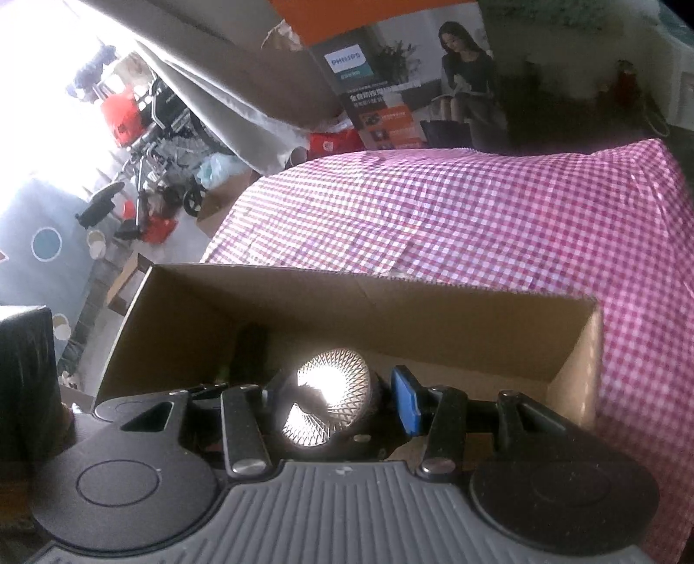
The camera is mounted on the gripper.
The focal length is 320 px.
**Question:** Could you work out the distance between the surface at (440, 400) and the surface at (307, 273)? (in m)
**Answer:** about 0.086 metres

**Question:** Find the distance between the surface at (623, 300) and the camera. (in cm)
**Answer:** about 16.1 centimetres

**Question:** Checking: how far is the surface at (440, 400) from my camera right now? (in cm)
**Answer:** about 9.0 centimetres

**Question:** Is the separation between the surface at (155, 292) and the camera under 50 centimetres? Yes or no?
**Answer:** yes

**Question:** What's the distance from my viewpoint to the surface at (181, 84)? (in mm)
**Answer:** about 862 millimetres

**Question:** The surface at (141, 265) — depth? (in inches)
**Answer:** about 49.2 inches

